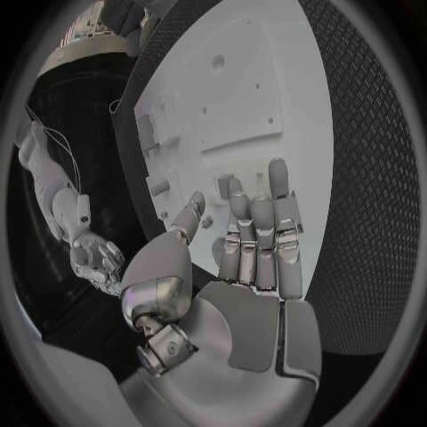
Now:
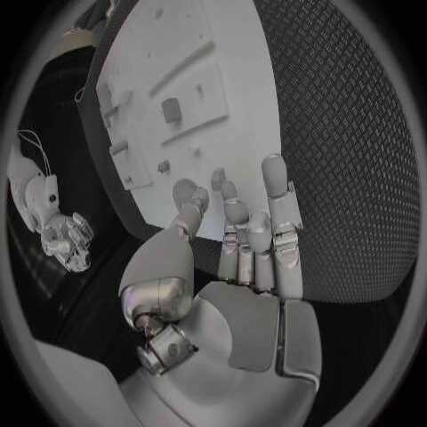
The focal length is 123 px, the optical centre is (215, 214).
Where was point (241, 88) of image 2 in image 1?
[298, 187]
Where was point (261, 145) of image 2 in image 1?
[304, 238]
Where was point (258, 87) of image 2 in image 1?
[313, 191]
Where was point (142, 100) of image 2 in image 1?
[190, 151]
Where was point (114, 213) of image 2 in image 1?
[136, 220]
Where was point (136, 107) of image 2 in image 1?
[182, 154]
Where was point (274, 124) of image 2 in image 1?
[318, 226]
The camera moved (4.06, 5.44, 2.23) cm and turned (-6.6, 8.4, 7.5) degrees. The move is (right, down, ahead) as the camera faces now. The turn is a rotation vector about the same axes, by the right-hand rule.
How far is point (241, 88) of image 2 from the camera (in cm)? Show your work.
Match in image 1: (298, 187)
Lens distortion: too large to triangulate
Estimated depth ≈ 9.6 cm
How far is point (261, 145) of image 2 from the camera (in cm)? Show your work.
Match in image 1: (304, 238)
Lens distortion: too large to triangulate
Estimated depth ≈ 11.7 cm
